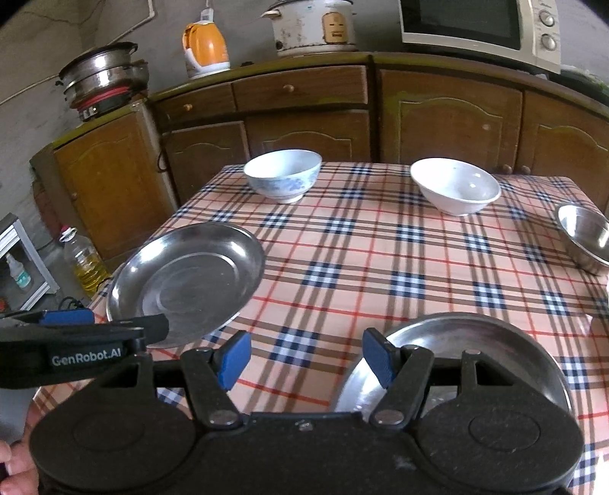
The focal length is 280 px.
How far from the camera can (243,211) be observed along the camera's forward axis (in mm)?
464

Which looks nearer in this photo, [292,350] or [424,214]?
[292,350]

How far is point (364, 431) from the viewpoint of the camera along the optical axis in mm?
51

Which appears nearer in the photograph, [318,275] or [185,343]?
[185,343]

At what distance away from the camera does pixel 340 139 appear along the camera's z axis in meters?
0.707

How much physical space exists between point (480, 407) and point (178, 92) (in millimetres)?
1013

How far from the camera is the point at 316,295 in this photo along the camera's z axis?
12.25 inches

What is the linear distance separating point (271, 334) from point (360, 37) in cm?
112.0

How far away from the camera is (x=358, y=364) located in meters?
0.211

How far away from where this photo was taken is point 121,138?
2.611 ft

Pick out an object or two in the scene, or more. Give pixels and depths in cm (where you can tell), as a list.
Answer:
- orange kettle [205, 47]: 70.6 cm
- steel bowl [585, 236]
- plain white bowl [455, 187]: 42.9 cm
- microwave [480, 26]
- rice cooker [314, 26]: 61.0 cm

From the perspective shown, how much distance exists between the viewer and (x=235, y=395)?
231 millimetres

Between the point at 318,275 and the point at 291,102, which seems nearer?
the point at 318,275

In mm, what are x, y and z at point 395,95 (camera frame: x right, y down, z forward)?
(217, -414, 573)

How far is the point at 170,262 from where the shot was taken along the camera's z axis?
378 millimetres

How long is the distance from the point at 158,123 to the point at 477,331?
43.26 inches

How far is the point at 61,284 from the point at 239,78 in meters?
1.277

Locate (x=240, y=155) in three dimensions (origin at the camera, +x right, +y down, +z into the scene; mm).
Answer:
(-203, -346, 824)
